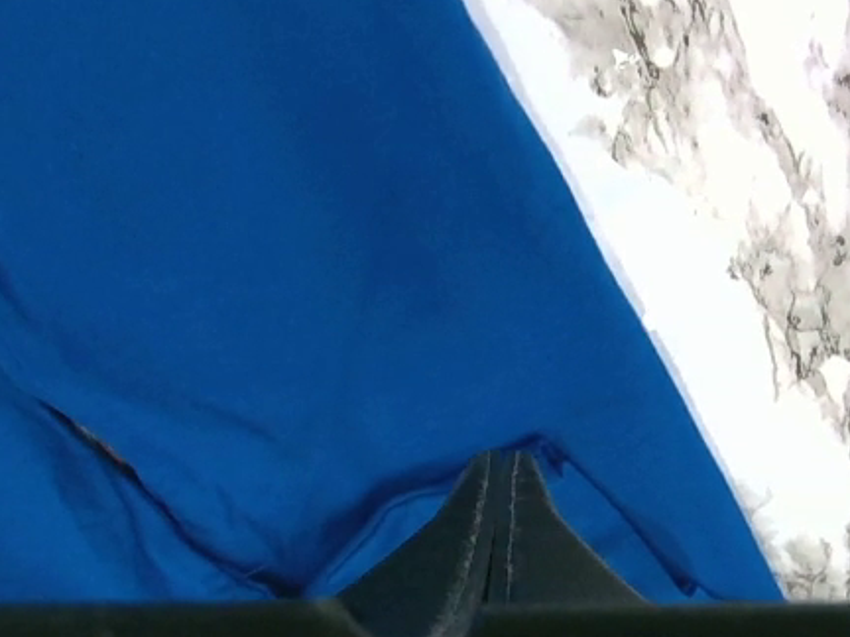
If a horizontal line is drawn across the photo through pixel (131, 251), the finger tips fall below it.
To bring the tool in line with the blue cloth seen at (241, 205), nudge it left.
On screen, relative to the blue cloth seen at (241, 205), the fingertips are lower.
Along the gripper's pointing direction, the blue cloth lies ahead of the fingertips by 5.1 cm.
